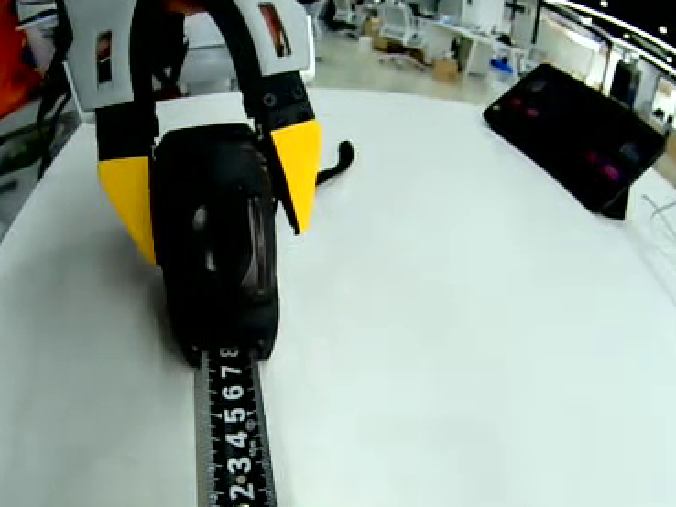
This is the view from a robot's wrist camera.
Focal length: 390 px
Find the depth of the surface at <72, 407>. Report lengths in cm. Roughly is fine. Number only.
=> 13
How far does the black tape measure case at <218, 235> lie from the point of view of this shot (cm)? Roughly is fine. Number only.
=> 13
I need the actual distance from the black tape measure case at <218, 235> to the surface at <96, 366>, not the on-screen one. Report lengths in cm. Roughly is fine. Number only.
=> 9
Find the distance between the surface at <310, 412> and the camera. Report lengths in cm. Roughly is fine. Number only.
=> 15
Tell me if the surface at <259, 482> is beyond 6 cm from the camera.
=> Yes.
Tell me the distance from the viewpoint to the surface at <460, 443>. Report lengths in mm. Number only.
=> 147
